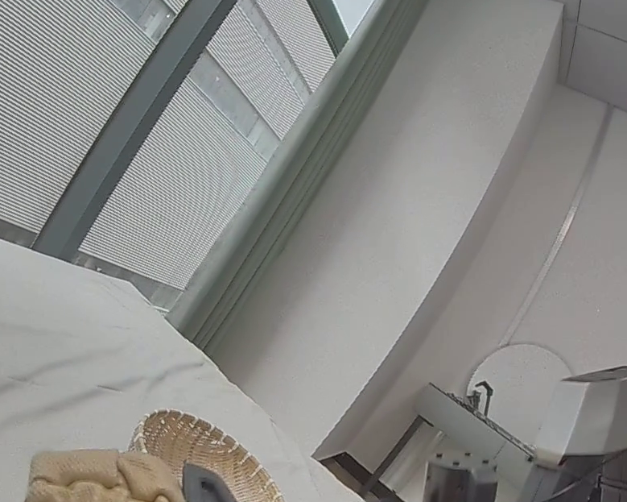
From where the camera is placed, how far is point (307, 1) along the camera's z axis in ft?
6.022

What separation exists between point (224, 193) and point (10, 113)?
102.7 centimetres

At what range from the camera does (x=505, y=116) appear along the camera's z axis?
216.0cm

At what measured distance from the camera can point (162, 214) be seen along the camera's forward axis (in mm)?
1629

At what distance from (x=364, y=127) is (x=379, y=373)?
129.7cm

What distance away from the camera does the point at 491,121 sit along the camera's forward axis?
2.172 meters

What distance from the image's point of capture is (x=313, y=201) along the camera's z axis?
2.318 metres

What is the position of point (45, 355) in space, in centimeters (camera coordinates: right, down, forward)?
(-48.3, 20.1, 65.0)

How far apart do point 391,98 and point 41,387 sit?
7.506 ft

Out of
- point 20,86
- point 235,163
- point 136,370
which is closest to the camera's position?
point 136,370

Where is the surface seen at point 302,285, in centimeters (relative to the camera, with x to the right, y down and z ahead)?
(-5.4, 17.7, 220.5)

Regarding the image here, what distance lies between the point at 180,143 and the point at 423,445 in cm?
221.6

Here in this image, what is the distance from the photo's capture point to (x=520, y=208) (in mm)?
2691

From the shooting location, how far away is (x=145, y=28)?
1.305m

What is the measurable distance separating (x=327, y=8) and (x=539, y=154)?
1.681 meters

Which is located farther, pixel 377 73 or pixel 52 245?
pixel 377 73

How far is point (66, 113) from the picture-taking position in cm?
118.7

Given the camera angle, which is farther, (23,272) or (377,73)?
(377,73)

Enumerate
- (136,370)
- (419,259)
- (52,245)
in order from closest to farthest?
1. (136,370)
2. (52,245)
3. (419,259)

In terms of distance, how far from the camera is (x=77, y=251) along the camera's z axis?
133.1 cm

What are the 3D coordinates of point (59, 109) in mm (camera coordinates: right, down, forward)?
(-806, -485, 1161)

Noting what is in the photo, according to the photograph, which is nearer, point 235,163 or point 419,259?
point 235,163

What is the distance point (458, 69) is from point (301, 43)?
0.946m
